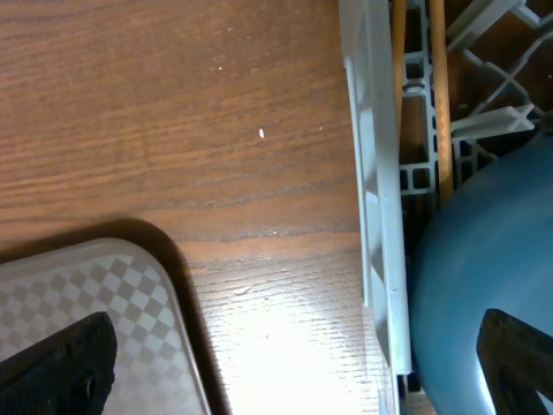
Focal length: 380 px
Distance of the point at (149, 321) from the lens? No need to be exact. about 29 cm
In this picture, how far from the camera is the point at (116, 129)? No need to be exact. about 27 cm
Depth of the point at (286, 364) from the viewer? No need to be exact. about 28 cm
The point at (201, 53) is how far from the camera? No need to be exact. about 26 cm
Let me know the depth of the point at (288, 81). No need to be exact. about 25 cm
